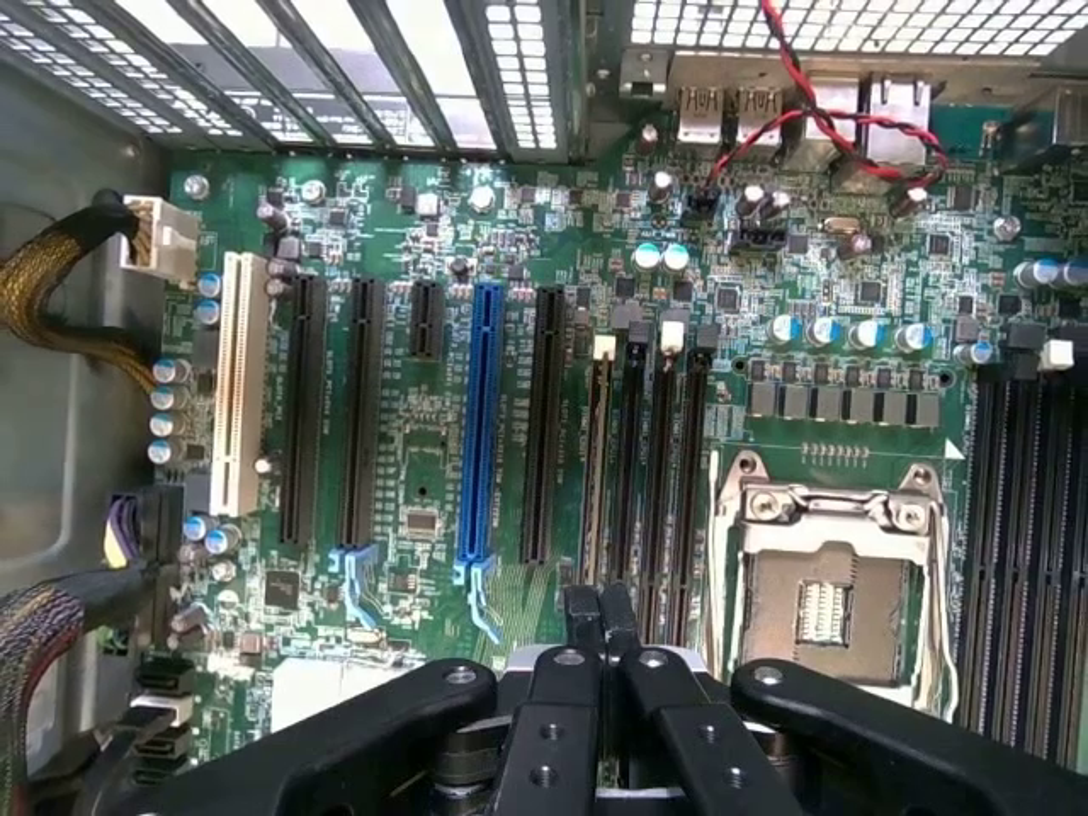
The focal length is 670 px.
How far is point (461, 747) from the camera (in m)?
0.097
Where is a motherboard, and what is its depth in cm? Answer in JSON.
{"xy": [466, 390], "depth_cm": 22.3}
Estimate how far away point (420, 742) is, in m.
0.093
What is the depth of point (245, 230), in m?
0.227
